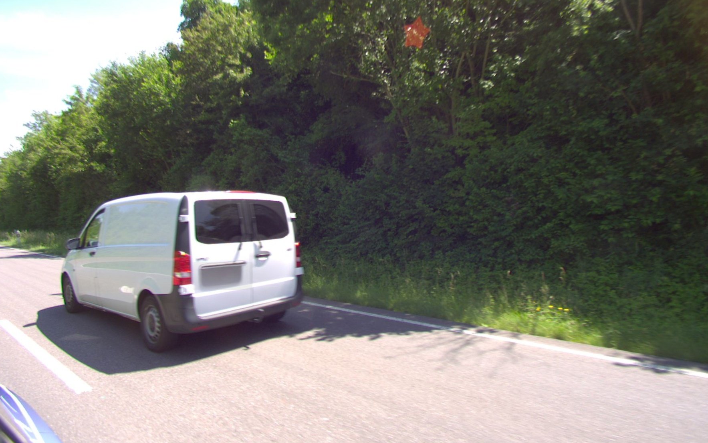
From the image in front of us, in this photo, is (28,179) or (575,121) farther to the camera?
(28,179)

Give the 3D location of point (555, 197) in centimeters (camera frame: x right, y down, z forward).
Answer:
(447, -53, 898)

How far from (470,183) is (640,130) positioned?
3861mm

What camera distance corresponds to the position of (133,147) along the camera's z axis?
22483 mm

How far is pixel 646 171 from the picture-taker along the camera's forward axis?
26.3 feet

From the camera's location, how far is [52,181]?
3661 cm

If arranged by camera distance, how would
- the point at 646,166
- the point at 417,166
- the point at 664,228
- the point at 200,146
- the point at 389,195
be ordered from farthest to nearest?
the point at 200,146, the point at 389,195, the point at 417,166, the point at 664,228, the point at 646,166

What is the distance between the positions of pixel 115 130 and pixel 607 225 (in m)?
25.7

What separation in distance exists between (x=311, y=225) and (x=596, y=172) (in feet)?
26.0

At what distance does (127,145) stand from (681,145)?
25597mm

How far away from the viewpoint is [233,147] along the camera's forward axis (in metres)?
18.7

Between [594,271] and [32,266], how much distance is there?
58.4 feet

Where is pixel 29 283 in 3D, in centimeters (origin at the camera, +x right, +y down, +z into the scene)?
(-828, 154, 1001)

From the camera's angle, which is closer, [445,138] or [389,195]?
[445,138]

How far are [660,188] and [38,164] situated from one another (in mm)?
45828

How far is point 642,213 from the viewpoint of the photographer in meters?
8.07

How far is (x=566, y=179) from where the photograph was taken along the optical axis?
8.93m

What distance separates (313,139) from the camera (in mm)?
15440

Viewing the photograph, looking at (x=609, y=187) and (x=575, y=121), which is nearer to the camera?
(x=609, y=187)

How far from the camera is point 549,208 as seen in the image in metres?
9.03

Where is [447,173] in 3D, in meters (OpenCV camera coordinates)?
(2.61, -1.30, 11.23)

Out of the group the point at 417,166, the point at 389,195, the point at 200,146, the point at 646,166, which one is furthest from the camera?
the point at 200,146

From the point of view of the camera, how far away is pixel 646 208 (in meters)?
7.97
